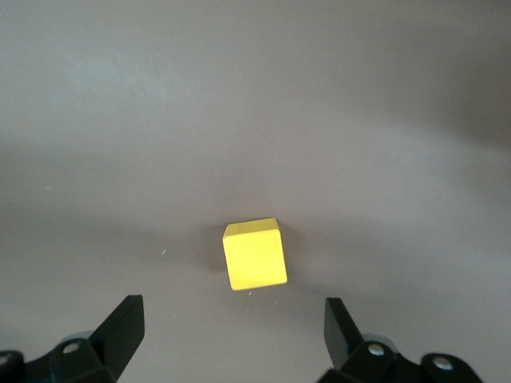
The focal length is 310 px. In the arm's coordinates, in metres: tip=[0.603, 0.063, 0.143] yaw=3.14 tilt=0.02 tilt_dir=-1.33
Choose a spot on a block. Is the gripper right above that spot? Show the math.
Block: at (252, 243)
Spot straight below the gripper: (244, 250)
Offset right in the image ≈ 0.008 m
Offset up in the image ≈ 0.006 m
Image right, in the arm's axes = (cos(yaw), sin(yaw)) = (cos(3.14), sin(3.14)) = (-1.000, 0.002)
Image up, in the arm's axes = (-sin(yaw), cos(yaw)) = (-0.002, -1.000)
Move = offset right * image right + offset up * image up = 0.008 * (-1.000, 0.002) + 0.006 * (-0.002, -1.000) = (-0.008, -0.006) m
Goal = tip + move = (0.603, 0.063) + (-0.008, -0.006) = (0.595, 0.057) m
Length of the move = sqrt((-0.008)^2 + (-0.006)^2) = 0.010 m
Lined up (within 0.02 m)? 0.010 < 0.02, so yes
